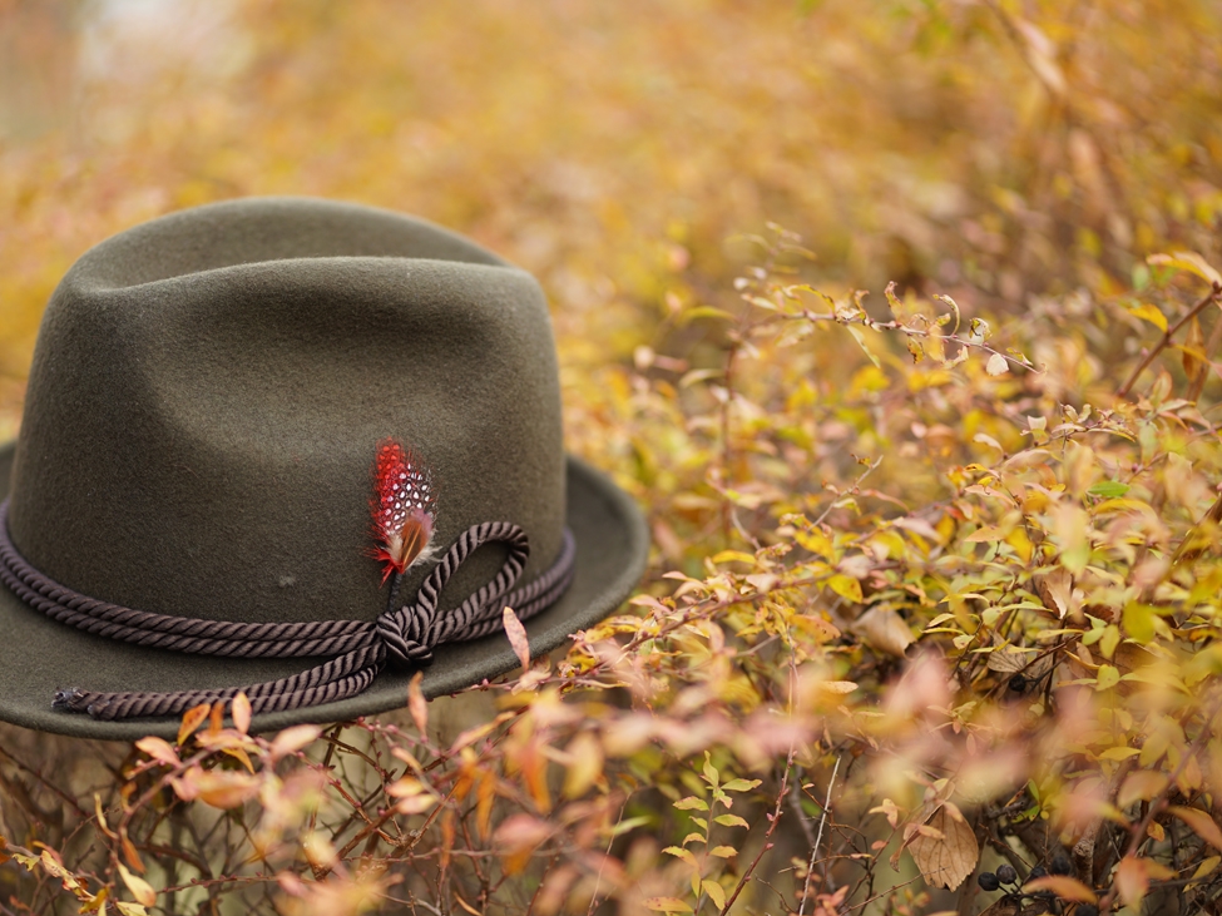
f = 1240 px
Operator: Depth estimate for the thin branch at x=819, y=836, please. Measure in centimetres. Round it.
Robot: 42 centimetres
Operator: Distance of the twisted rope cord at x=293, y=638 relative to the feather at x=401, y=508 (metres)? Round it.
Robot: 0.06 metres
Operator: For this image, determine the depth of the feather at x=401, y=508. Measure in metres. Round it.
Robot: 0.44 metres
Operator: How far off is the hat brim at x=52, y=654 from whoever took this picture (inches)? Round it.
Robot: 18 inches
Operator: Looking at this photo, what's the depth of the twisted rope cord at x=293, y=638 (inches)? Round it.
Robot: 17 inches
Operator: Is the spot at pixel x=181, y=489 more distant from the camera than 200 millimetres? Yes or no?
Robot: yes
